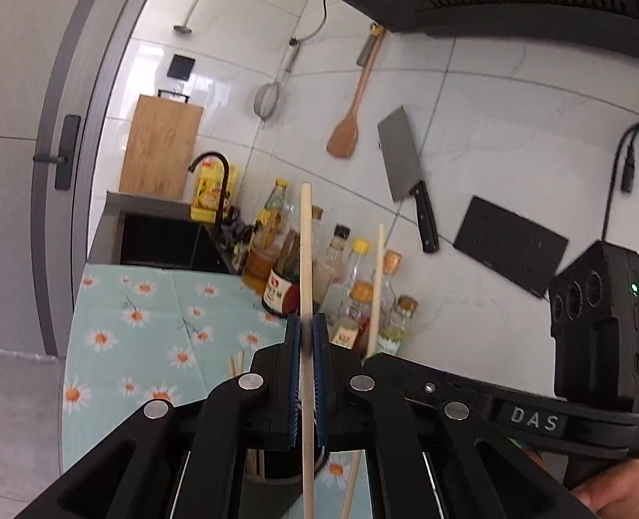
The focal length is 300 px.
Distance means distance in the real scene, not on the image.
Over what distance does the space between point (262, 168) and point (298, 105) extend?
27.1cm

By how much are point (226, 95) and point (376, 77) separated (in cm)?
64.6

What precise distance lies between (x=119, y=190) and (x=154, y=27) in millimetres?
625

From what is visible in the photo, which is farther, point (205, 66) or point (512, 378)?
point (205, 66)

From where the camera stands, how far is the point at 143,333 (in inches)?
18.43

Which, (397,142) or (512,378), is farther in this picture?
(397,142)

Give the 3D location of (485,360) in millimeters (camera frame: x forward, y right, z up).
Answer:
(397, 253, -155)

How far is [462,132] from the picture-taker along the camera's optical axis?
0.45 metres

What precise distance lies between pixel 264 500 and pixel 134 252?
1.02 metres

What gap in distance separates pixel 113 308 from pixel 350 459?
1.630 ft

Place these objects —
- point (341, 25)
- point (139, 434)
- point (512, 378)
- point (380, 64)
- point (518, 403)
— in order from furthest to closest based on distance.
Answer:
1. point (341, 25)
2. point (380, 64)
3. point (512, 378)
4. point (518, 403)
5. point (139, 434)

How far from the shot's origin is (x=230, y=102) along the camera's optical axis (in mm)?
1018

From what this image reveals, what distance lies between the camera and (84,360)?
0.35 m

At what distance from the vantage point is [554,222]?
1.063ft

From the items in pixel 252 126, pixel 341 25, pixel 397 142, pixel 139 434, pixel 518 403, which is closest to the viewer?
pixel 139 434

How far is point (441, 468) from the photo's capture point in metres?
0.06

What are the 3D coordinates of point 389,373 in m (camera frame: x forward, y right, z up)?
(0.153, 0.038, -0.061)

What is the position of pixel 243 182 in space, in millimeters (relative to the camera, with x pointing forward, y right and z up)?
(1197, -313, 315)

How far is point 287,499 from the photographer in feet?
0.63

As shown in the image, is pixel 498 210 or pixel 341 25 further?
pixel 341 25

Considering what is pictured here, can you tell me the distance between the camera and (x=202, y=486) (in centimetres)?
4.6

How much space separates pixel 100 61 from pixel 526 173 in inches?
49.36

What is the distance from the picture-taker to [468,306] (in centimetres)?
43.2
